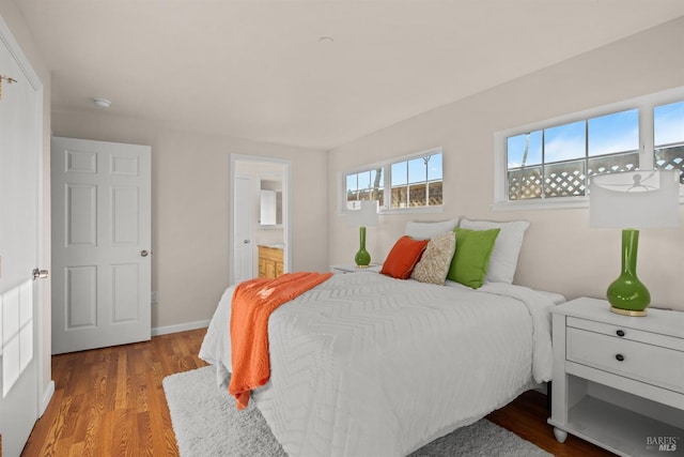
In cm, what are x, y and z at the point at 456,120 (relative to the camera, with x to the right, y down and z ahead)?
(108, -102, 321)

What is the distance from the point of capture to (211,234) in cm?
429

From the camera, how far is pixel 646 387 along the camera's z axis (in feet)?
5.46

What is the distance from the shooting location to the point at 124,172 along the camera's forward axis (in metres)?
3.58

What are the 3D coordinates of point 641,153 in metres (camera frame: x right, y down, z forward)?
(1.89, -0.47, 2.14)

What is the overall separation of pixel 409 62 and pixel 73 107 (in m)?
3.35

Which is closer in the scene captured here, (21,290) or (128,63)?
(21,290)

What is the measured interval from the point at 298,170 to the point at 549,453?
4.14 metres

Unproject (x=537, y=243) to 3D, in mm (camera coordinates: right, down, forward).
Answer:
(1485, 114, 2592)

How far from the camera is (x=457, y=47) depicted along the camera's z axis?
2254 mm

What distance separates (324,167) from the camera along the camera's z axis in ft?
17.1

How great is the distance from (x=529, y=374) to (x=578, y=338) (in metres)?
0.34

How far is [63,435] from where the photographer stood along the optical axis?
2023 mm

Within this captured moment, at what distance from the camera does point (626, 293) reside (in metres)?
1.82

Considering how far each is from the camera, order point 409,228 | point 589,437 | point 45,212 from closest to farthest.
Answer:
point 589,437, point 45,212, point 409,228

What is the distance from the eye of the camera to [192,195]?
4.16 metres

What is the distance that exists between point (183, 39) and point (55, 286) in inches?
108

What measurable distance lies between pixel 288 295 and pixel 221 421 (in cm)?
90

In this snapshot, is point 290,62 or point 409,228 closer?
point 290,62

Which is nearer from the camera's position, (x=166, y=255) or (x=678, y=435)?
(x=678, y=435)

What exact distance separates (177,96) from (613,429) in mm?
3982

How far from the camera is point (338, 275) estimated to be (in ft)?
9.54

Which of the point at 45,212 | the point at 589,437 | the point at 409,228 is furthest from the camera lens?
the point at 409,228
